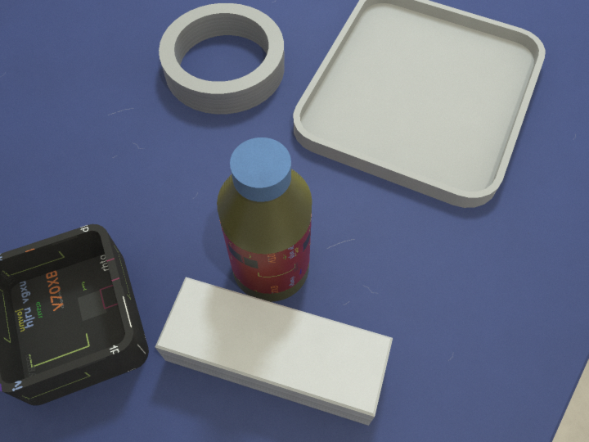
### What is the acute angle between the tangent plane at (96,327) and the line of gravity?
About 90°

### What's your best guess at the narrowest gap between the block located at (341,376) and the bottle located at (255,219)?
About 0.4 inches

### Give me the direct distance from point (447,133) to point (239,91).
About 6.4 inches

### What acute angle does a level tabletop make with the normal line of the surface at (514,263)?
About 90°

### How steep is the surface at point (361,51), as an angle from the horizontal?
About 0°

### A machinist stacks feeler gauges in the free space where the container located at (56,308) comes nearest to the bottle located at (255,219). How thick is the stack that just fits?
About 2.6 inches

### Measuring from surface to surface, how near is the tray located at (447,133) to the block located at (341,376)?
About 4.8 inches

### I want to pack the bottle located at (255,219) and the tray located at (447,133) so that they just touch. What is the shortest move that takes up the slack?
About 2.9 inches

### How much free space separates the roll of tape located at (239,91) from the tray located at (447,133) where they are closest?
About 1.1 inches

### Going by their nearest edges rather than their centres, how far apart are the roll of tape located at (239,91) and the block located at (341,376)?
About 6.1 inches

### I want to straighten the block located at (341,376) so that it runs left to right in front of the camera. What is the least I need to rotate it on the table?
About 17°

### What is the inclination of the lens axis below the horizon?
About 61°

